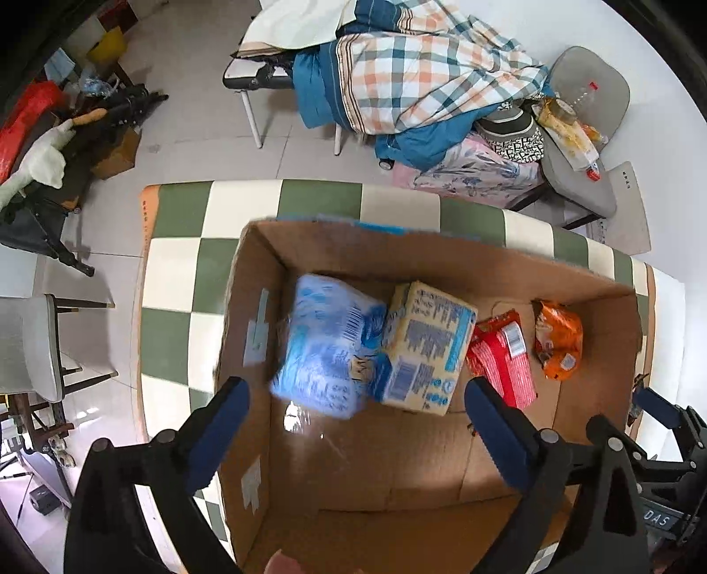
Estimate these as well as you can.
<question>What's the depth of the spot at pixel column 550, row 182 in this frame in centimeters?</question>
<answer>about 64.9 cm</answer>
<question>Where along the depth axis is the blue tissue pack at column 326, row 345, counting from the camera in centimeters?</question>
<answer>about 19.7 cm</answer>
<question>How far back is the table at column 176, row 247 relative to the yellow pack at column 424, row 349, as seen by the camera in centimeters?</question>
<answer>about 4.5 cm</answer>
<question>What's the range from the camera to the open cardboard box at column 264, row 261 in centimeters?</question>
<answer>about 17.5 cm</answer>
<question>distance camera the red packet at column 501, row 358
Measure in centimeters.</question>
<answer>about 21.7 cm</answer>
<question>Please report the distance between the lens and the orange packet at column 556, row 340. Measure in centimeters.</question>
<answer>about 22.2 cm</answer>
<question>I want to know how far the spot at pixel column 544, row 453 is from the camera. Measure in centimeters.</question>
<answer>about 5.7 cm</answer>
